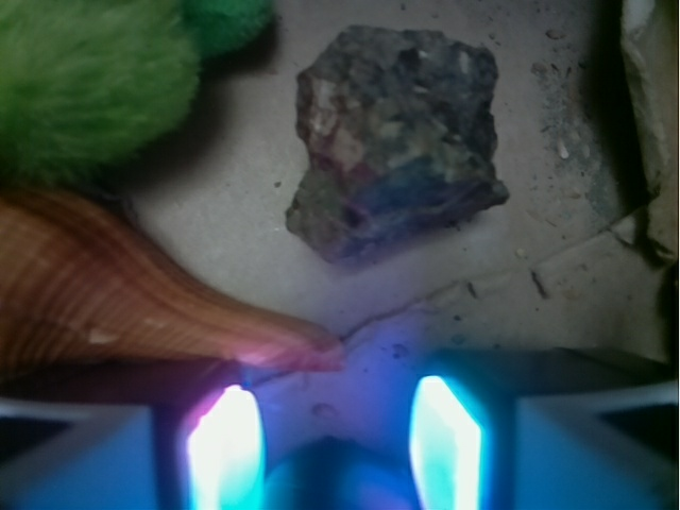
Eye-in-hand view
Check whether the distance from the camera to the rock at (397, 139) exceeds 2 inches. Reply YES or NO. NO
Which lies at the greater depth: the surface at (546, 310) or the surface at (473, 69)? surface at (546, 310)
Give the depth of the surface at (360, 87) relative to the camera. Give it in inches. Leave out the unit. 1.6
